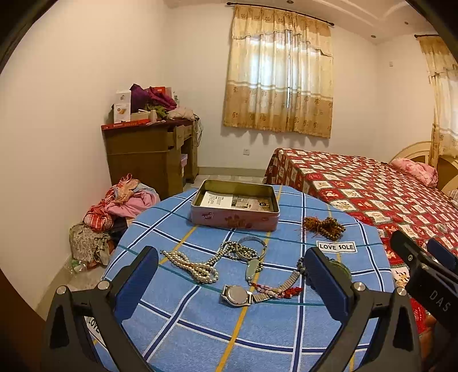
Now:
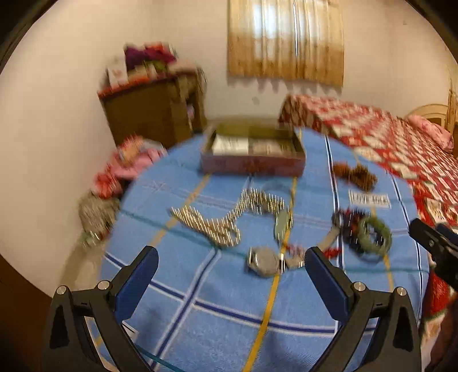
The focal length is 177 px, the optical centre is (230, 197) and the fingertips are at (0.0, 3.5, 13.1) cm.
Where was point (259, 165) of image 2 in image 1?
[238, 220]
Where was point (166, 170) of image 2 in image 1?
[159, 217]
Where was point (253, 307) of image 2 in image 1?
[224, 327]
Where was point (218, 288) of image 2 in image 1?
[197, 312]
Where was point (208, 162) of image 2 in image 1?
[196, 214]
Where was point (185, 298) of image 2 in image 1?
[170, 317]
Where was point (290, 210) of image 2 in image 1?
[262, 257]
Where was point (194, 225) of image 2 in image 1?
[181, 265]
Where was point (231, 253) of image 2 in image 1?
[209, 288]
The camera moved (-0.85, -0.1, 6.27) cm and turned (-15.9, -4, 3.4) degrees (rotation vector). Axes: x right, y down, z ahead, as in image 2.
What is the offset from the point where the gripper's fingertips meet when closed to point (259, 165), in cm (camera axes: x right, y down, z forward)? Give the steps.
Match in image 1: (238, 220)
Lens distortion: small
Without the rotation = (238, 220) rotated by (15.9, 4, -3.4) degrees = (250, 170)
Parallax in x = 250 − 259 = -9 px, too small to triangulate
Depth ≈ 31.1 cm
Right of the camera = (x − centre x) × depth / focal length = (259 − 230) × 31.1 / 177 = 5.1 cm
Down from the camera = (y − centre y) × depth / focal length = (165 − 197) × 31.1 / 177 = -5.6 cm
From the fingertips = (right, down, depth) − fingertips = (5.1, -5.6, 31.1) − (0.0, 3.5, 13.1) = (5.1, -9.1, 18.0) cm
Would the fingertips close on that exact spot? no
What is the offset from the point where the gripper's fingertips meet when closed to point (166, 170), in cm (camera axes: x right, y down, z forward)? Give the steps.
Match in image 1: (159, 217)
Lens distortion: small
Without the rotation = (159, 217) rotated by (15.9, 4, -3.4) degrees = (173, 171)
Parallax in x = 173 − 166 = 7 px, too small to triangulate
Depth ≈ 34.2 cm
Right of the camera ≈ -13.2 cm
Down from the camera ≈ -5.5 cm
From the fingertips = (right, down, depth) − fingertips = (-13.2, -5.5, 34.2) − (0.0, 3.5, 13.1) = (-13.2, -9.0, 21.1) cm
Would the fingertips close on that exact spot? no
